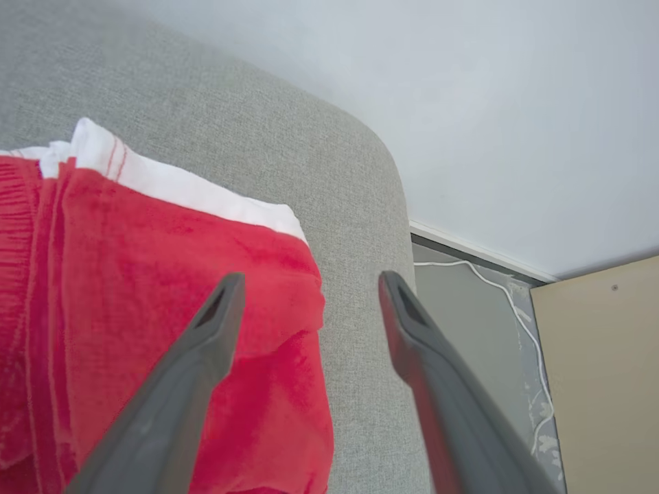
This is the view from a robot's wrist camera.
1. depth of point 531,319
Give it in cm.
around 91.2 cm
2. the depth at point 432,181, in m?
around 0.582 m
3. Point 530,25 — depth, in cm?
around 34.2 cm
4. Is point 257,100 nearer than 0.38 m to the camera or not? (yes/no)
yes
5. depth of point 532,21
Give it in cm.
around 33.8 cm
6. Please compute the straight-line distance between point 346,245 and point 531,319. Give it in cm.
around 85.9 cm
